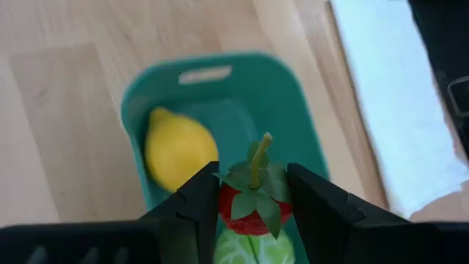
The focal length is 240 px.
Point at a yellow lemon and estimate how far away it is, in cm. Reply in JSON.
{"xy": [181, 150], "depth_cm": 12.7}
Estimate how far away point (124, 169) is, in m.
0.154
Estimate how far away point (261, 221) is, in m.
0.089
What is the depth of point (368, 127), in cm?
23.5
